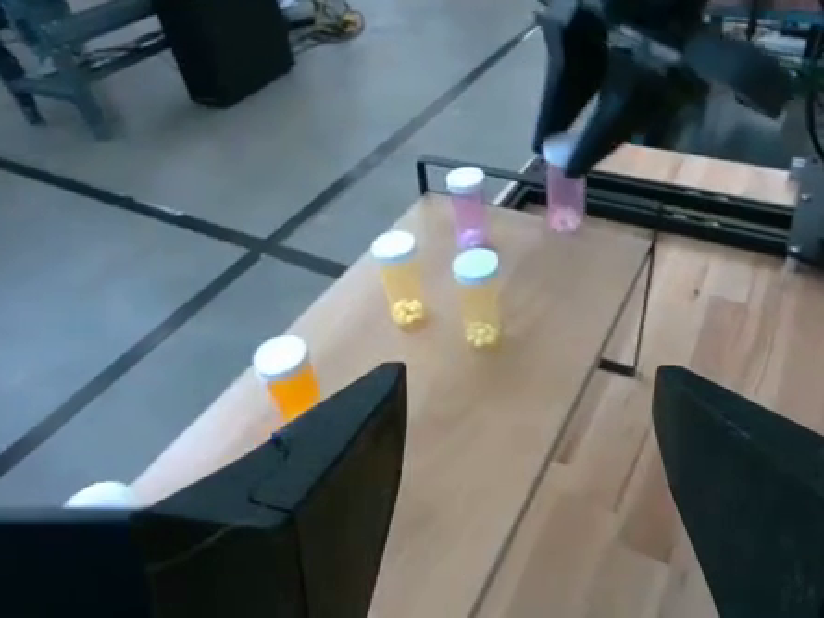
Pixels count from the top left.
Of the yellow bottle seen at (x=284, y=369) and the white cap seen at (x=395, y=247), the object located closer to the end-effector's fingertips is the yellow bottle.
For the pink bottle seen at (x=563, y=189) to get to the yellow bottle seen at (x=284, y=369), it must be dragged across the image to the left.
